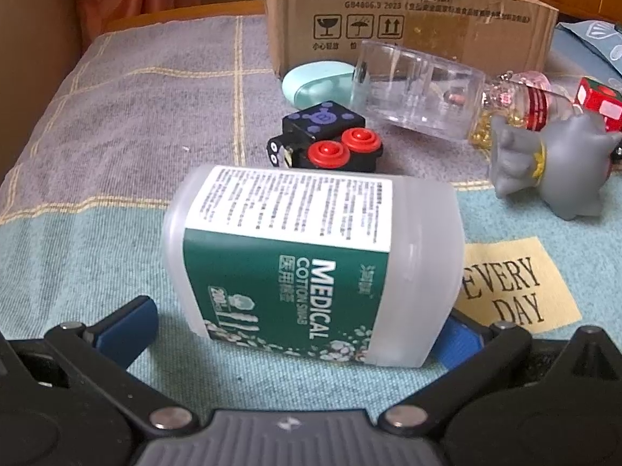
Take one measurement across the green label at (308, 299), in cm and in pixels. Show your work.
Actual size ≈ 5.2 cm
Edges: (192, 286), (377, 308)
Size in pixels = √((377 − 192)² + (308 − 286)²) = 186 px
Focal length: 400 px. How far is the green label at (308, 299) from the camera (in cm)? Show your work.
Distance from the camera = focal length × actual size ÷ size in pixels = 400 × 5.2 ÷ 186 = 11.2 cm
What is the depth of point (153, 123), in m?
0.253
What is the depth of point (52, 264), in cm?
16.7
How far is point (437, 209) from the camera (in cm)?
10.4
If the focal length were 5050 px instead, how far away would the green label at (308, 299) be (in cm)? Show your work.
Distance from the camera = focal length × actual size ÷ size in pixels = 5050 × 5.2 ÷ 186 = 141.2 cm
